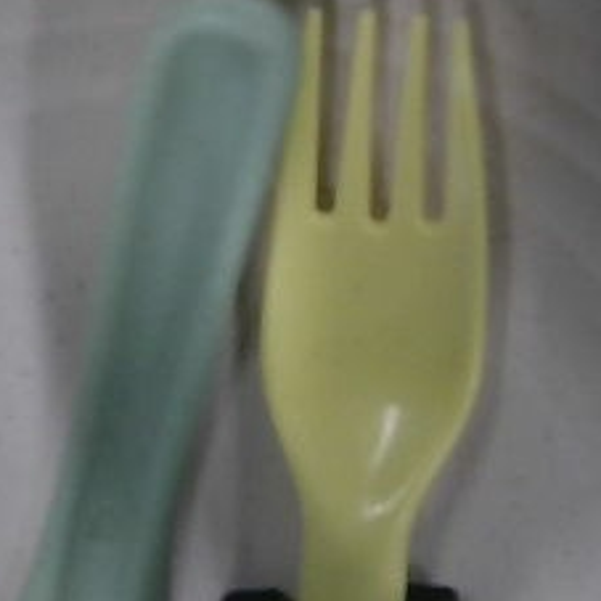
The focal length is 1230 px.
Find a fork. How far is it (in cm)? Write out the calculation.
Pixel: (374, 337)
Endpoints: (279, 434), (459, 434)
Size in the image = 459 − 279 = 180 px
Real size ≈ 2.1 cm
Depth = focal length × real size ÷ size in the image = 1230 × 2.1 ÷ 180 = 14.3 cm
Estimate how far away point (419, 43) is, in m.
0.135
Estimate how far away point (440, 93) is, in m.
0.137
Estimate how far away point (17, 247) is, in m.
0.140
